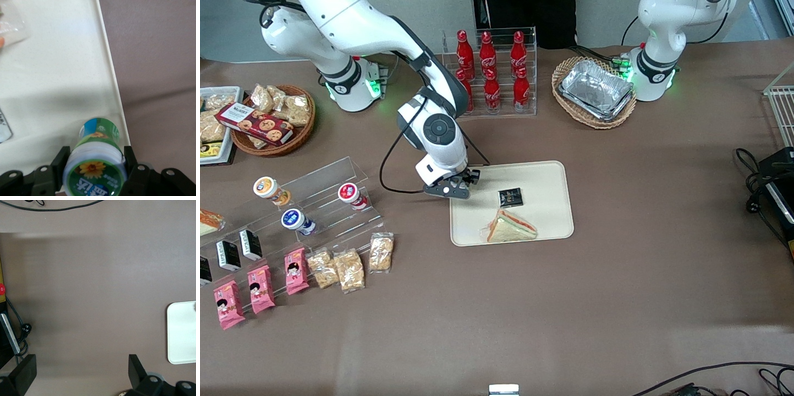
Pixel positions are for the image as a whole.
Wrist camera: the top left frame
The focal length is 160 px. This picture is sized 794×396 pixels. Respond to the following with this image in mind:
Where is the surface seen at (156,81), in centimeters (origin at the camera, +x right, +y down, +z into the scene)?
(7.9, -2.3, 20.8)

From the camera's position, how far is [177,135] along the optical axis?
226 mm

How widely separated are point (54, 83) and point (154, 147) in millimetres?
170

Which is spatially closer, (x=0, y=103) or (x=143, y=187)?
(x=143, y=187)

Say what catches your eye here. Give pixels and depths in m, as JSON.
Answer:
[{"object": "green gum", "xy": [96, 159], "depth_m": 0.121}]

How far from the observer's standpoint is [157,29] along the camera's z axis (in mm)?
194

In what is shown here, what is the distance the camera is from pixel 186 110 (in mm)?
217

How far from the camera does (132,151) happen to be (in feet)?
0.433

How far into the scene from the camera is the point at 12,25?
0.192 metres

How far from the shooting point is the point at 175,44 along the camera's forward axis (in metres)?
0.198

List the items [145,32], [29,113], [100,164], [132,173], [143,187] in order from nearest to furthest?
[143,187], [132,173], [100,164], [145,32], [29,113]

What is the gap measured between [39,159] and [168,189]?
0.194 m

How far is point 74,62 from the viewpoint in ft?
0.661

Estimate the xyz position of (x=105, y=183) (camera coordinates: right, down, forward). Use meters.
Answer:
(0.006, 0.069, 0.125)

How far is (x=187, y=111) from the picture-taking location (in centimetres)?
21.8

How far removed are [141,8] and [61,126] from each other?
0.185 metres

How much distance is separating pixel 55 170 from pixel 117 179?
4.9cm

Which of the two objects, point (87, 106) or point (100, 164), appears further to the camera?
point (87, 106)
